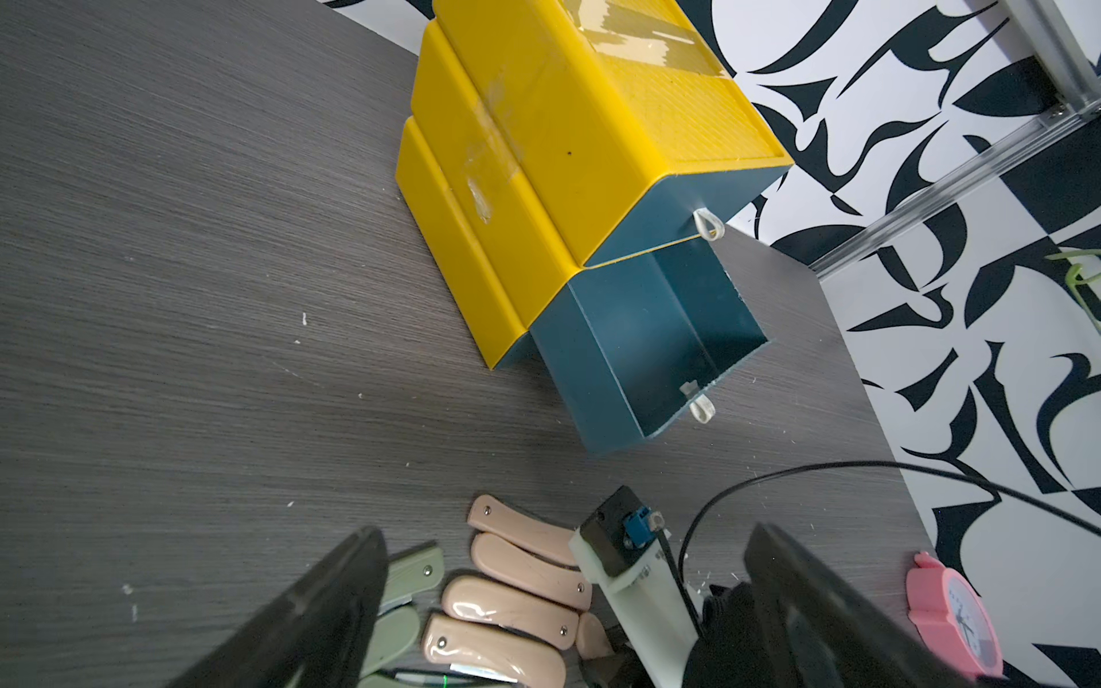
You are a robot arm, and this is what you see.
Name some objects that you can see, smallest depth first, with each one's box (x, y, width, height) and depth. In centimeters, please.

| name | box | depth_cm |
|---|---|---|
| yellow drawer box | [434, 0, 358, 267] | 18.2 |
| yellow drawer box | [396, 118, 131, 250] | 30.6 |

